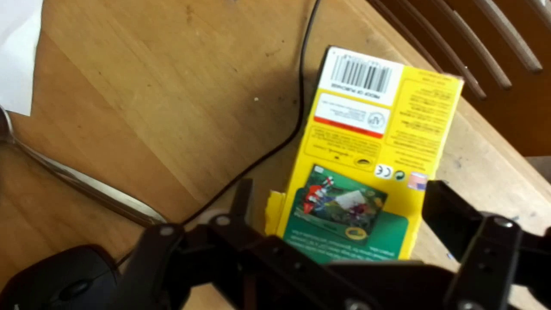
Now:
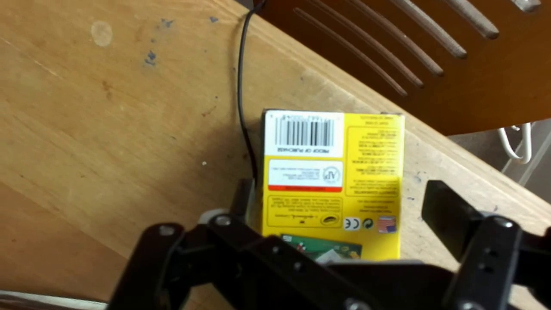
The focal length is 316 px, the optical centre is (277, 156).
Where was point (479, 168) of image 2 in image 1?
[526, 170]
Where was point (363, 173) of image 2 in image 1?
[407, 126]
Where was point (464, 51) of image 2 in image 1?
[539, 67]
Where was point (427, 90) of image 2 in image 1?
[490, 102]
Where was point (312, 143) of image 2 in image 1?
[366, 86]
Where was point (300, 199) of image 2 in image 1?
[340, 136]
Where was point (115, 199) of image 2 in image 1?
[171, 112]
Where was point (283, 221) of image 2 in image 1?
[319, 153]
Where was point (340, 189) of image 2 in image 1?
[381, 136]
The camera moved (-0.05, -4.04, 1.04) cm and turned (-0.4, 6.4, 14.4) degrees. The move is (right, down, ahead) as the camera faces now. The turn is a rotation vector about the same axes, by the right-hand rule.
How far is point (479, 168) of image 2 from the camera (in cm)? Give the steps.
Match in image 1: (526, 170)
Lens distortion: small
Corrected for the turn = (526, 170) rotated by (0.4, -6.4, -14.4) degrees = (469, 113)
Parallax in y = 113 − 168 = -55 px
Pixels from centre = 113 − 156 = -43 px
Depth = (focal length × move down − pixels from centre × move ahead) ÷ parallax = (316 × (-4.04) − (-43) × 1.04) ÷ (-55) = (-1276.64 − (-44.72)) ÷ (-55) = -1231.92 ÷ (-55) = 22.4 cm
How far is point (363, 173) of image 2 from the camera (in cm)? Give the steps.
Match in image 1: (407, 126)
Lens distortion: small
Corrected for the turn = (407, 126) rotated by (0.4, -6.4, -14.4) degrees = (357, 99)
Parallax in y = 99 − 173 = -74 px
Pixels from centre = 99 − 156 = -57 px
Depth = (focal length × move down − pixels from centre × move ahead) ÷ parallax = (316 × (-4.04) − (-57) × 1.04) ÷ (-74) = (-1276.64 − (-59.28)) ÷ (-74) = -1217.36 ÷ (-74) = 16.5 cm
